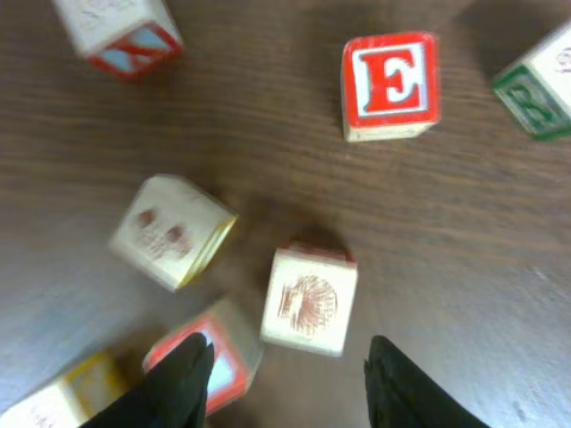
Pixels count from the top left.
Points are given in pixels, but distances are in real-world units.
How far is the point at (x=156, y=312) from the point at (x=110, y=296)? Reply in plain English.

Around 2.3 cm.

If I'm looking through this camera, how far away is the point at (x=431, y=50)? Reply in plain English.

About 12.7 cm.

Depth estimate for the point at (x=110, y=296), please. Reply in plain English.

I'd say 17.7 cm.

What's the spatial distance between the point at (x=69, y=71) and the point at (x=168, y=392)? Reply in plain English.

16.4 cm

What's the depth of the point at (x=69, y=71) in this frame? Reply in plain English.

That's 17.4 cm.

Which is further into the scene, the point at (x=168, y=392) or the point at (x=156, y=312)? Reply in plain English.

The point at (x=156, y=312) lies farther out.

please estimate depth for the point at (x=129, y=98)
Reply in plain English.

About 17.2 cm.

